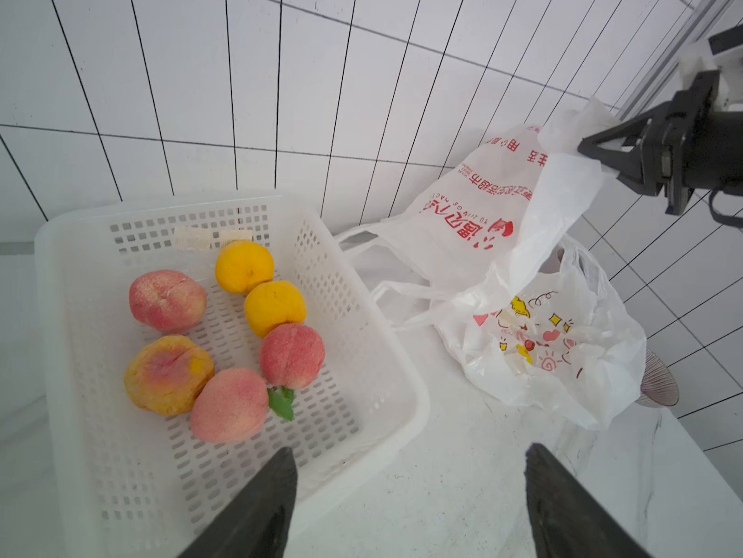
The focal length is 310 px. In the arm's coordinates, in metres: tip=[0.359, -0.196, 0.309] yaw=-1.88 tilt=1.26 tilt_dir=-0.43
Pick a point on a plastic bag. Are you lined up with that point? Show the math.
Plastic bag: at (469, 217)
Where the gripper would land if lowered vertically: (291, 556)
Error right in the picture ≈ 0.166 m
Error up in the picture ≈ 0.375 m
Picture right, in the arm's axes = (cos(yaw), sin(yaw)) = (cos(-1.88), sin(-1.88)) = (-0.304, -0.953)
Picture up, in the arm's axes = (-sin(yaw), cos(yaw)) = (0.953, -0.304)
Move = error right × picture right + error up × picture up = 0.166 × (-0.304, -0.953) + 0.375 × (0.953, -0.304) = (0.307, -0.272) m
Goal = tip + move = (0.359, -0.196) + (0.307, -0.272) = (0.666, -0.468) m
Distance to move = √(0.307² + (-0.272)²) = 0.410 m
Lined up (within 0.02 m)? 0.410 ≥ 0.02, so no
